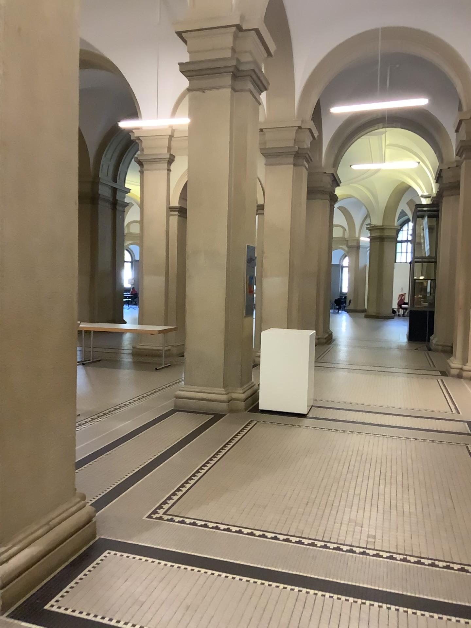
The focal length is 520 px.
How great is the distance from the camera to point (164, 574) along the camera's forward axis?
2.80 meters

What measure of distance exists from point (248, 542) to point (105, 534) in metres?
0.88

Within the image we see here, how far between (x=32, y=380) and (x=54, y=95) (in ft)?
4.95

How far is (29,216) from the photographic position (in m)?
2.63

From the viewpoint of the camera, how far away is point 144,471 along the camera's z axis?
165 inches

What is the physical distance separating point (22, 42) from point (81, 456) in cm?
319

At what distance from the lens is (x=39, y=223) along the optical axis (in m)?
2.70

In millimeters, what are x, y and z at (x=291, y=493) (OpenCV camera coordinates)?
(429, 1389, 3893)

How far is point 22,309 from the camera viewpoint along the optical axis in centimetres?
261

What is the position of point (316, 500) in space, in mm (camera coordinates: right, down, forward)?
(594, 1401, 3777)

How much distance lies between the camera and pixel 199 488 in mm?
3926

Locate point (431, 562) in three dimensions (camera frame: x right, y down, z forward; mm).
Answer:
(1127, 1456, 2979)

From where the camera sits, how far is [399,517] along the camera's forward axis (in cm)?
354

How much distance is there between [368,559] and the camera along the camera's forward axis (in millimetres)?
2990

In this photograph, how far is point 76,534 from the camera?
2994 mm
